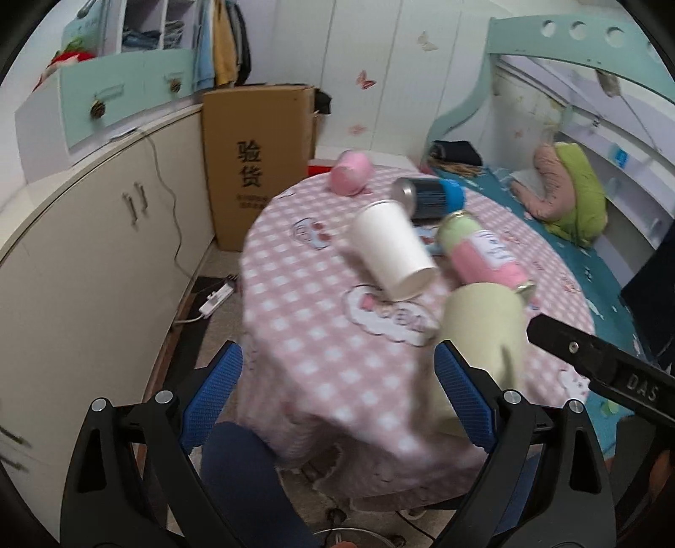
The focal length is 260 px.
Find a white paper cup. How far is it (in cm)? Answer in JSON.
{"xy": [383, 235], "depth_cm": 24.8}
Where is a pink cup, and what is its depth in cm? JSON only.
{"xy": [352, 170], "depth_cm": 38.5}
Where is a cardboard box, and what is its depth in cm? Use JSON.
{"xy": [256, 128], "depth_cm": 88.6}
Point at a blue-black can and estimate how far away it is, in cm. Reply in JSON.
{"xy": [427, 198], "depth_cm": 34.0}
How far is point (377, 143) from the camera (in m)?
1.62
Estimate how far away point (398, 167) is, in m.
1.45
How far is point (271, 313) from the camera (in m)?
0.23
